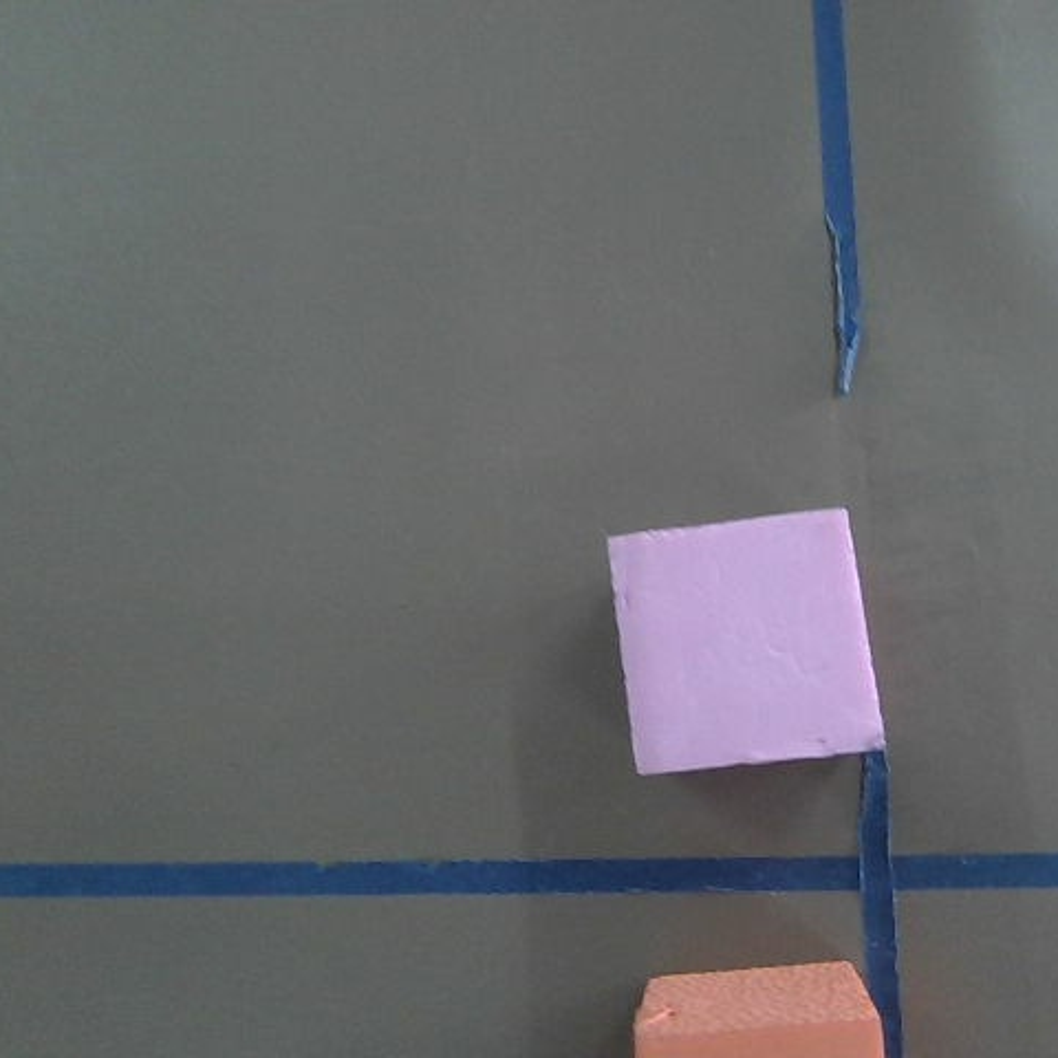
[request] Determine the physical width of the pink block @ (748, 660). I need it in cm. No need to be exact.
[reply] 7cm
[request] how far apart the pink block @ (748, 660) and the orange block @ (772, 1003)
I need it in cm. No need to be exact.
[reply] 10cm
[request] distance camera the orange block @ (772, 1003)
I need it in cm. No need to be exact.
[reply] 29cm
